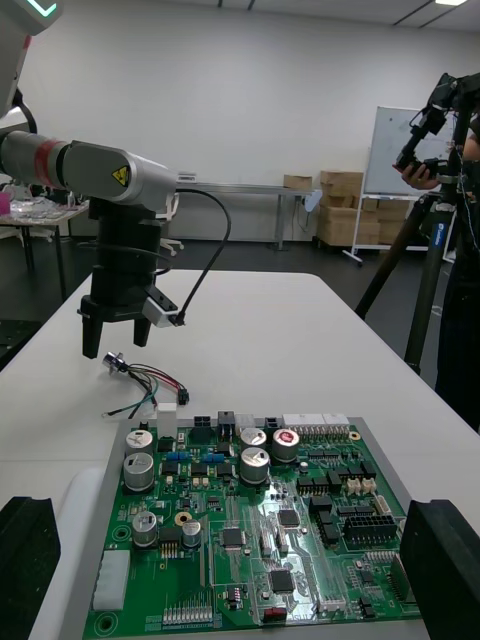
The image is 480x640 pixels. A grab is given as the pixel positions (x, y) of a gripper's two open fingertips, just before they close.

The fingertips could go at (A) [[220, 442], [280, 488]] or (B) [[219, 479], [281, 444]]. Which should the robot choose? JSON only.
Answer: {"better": "A", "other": "blocked"}

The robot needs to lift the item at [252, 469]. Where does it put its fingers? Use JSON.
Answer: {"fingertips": [[240, 429], [263, 499]]}

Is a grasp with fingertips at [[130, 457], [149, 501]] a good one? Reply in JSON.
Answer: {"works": false, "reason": "blocked"}

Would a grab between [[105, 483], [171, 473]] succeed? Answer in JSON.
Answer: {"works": true}

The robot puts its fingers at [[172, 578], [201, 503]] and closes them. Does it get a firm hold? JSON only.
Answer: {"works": true}

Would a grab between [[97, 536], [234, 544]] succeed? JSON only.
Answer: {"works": true}

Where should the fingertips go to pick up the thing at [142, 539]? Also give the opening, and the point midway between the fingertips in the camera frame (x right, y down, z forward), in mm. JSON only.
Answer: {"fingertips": [[144, 592], [174, 494]], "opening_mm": 58, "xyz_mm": [-38, 114, 206]}

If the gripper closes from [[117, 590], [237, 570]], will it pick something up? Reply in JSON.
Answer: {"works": false, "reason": "finger_hits_object"}

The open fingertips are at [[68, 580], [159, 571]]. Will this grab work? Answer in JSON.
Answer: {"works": true}

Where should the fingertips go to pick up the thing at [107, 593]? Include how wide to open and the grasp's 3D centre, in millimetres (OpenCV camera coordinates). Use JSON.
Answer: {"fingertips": [[76, 583], [151, 583]], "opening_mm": 35, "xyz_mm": [-57, 124, 184]}

